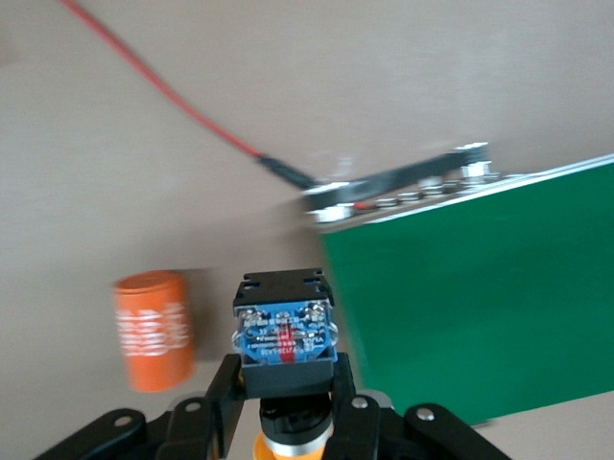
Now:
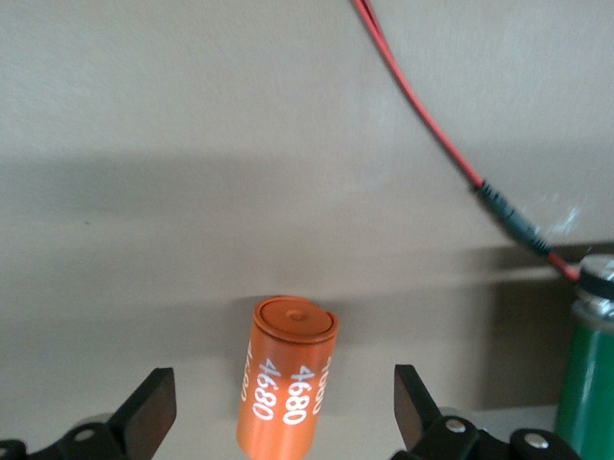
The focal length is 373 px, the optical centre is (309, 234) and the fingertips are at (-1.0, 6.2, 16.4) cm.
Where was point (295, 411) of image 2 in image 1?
[153, 345]
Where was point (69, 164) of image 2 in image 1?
out of view
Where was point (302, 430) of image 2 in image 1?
[167, 360]
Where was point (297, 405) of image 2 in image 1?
[155, 340]
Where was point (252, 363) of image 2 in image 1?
[119, 318]
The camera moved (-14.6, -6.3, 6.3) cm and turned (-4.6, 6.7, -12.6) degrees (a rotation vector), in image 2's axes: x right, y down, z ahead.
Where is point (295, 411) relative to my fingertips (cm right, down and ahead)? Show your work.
In image 1: (153, 345)
Lens distortion: small
Corrected for the turn = (153, 345) rotated by (4.6, -6.7, 12.6) degrees = (84, 276)
Shift in x = 84 - 295 = -211 px
Pixels from centre = 84 - 309 = -225 px
Depth = (focal length · move right - pixels from centre · move ahead) / shift = (373 · (-14.6) - (-225) · 6.3) / (-211) = (-5445.8 - (-1417.5)) / (-211) = -4028.3 / (-211) = 19.1 cm
Right of the camera ≈ -0.8 cm
Down from the camera ≈ 9.2 cm
From the fingertips = (right, down, depth) - fingertips = (-0.8, 9.2, 19.1) - (-1.0, 6.2, 16.4) = (0.2, 3.0, 2.7) cm
Is that point where the fingertips would close? no
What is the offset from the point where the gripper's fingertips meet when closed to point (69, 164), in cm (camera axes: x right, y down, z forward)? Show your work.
In image 1: out of view, so can't triangulate
Depth by eye ≈ 18.6 cm
Right of the camera = (x - centre x) · depth / focal length = (69 - 309) · 18.6 / 373 = -12.0 cm
Down from the camera = (y - centre y) · depth / focal length = (164 - 234) · 18.6 / 373 = -3.5 cm
From the fingertips = (right, down, depth) - fingertips = (-12.0, -3.5, 18.6) - (-1.0, 6.2, 16.4) = (-11.0, -9.7, 2.2) cm
Is that point where the fingertips would close? no
